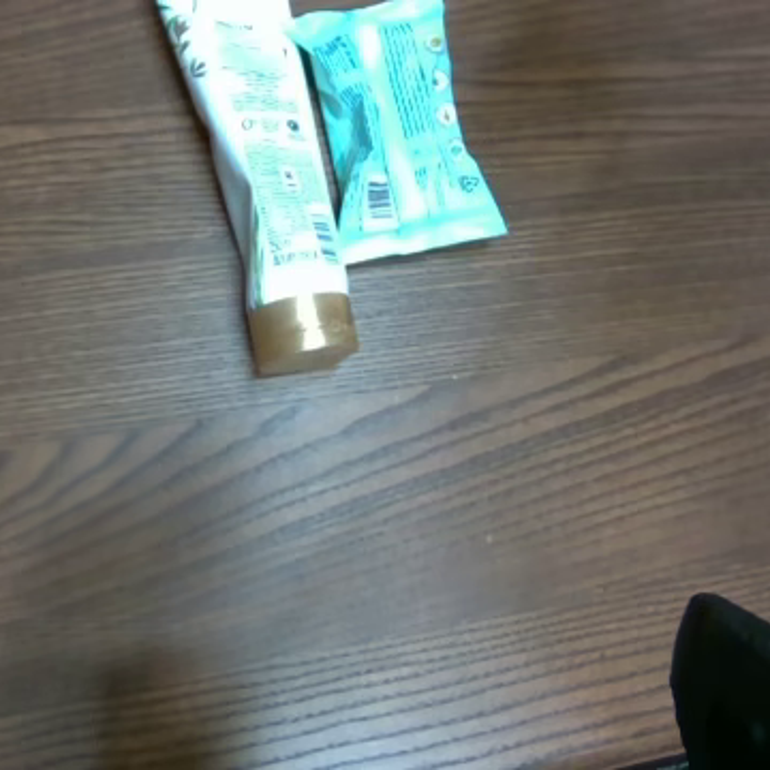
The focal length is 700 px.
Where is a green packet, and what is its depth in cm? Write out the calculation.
Position in the image: (420, 206)
Endpoints: (329, 142), (456, 112)
Size in the image = √((456 − 329)² + (142 − 112)²) = 130 px
Physical size ≈ 6.5 cm
Distance from the camera = focal length × physical size ÷ size in the image = 700 × 6.5 ÷ 130 = 35.0 cm
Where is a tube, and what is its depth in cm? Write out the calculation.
Position in the image: (225, 33)
Endpoints: (222, 189), (321, 165)
Size in the image = √((321 − 222)² + (189 − 165)²) = 102 px
Physical size ≈ 4.8 cm
Distance from the camera = focal length × physical size ÷ size in the image = 700 × 4.8 ÷ 102 = 32.9 cm
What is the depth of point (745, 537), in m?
0.37
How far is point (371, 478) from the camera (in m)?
0.35
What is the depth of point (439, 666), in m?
0.34
